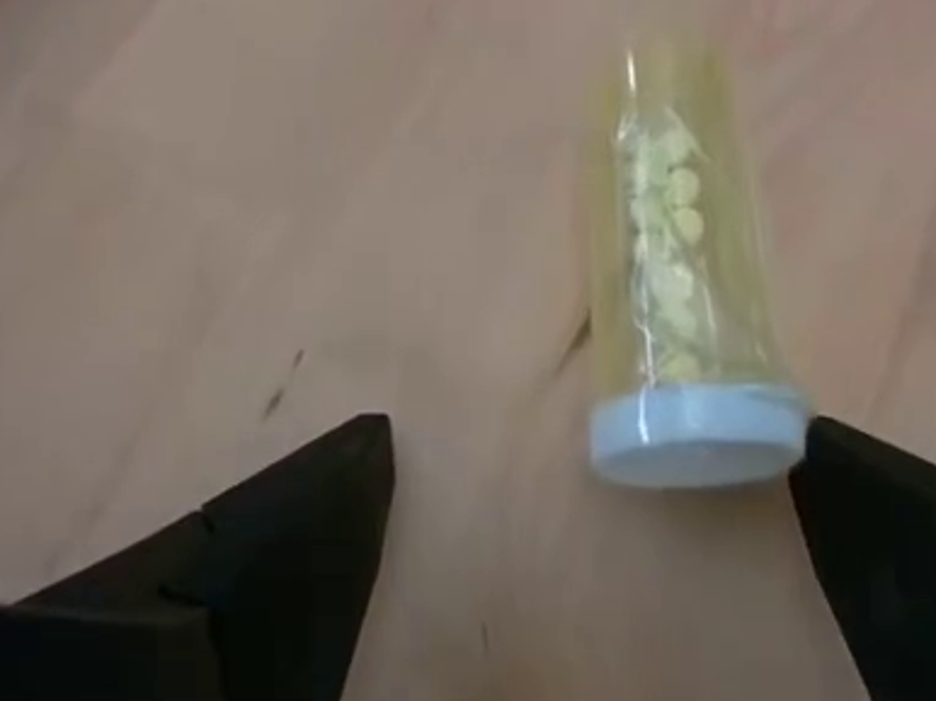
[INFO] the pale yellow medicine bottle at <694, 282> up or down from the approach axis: Up.
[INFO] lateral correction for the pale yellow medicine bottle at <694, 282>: Right.
